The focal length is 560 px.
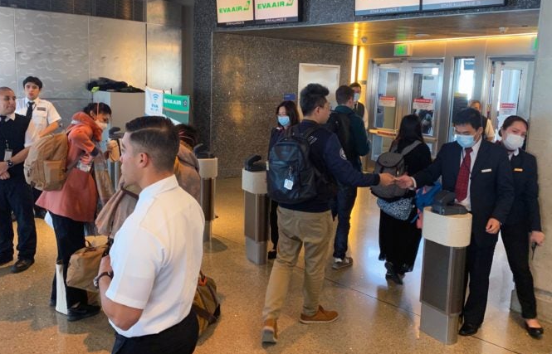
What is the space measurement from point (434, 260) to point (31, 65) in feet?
21.5

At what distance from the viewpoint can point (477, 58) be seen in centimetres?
919

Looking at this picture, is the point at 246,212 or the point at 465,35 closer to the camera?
the point at 246,212

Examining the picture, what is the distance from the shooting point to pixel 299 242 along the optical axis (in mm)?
3794

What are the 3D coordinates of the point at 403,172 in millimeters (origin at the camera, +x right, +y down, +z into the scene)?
(1020, -40, 4467)

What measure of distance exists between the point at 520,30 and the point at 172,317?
297 inches

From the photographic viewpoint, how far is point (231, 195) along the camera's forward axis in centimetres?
853

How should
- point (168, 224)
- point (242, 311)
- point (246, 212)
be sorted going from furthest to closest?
point (246, 212)
point (242, 311)
point (168, 224)

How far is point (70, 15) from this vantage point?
8.22m

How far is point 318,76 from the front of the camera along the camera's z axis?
10.7 meters

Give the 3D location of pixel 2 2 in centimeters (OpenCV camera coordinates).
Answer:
(-375, -239, 769)

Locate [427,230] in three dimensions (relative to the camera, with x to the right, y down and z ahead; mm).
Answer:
(1031, 367, 3769)

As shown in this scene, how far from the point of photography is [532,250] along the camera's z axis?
13.9 feet

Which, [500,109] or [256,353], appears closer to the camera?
[256,353]

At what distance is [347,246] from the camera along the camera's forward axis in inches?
218

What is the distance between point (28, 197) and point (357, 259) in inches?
125

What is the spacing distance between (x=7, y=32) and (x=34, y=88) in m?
1.64

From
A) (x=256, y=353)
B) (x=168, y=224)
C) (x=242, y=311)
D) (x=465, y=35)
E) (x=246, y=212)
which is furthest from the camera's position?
(x=465, y=35)

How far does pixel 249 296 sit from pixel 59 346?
1.51 m

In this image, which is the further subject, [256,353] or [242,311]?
[242,311]

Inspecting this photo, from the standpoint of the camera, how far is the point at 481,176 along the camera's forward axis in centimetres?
375

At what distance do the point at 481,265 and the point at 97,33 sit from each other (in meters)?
6.82

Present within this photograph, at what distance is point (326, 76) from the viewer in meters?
10.9
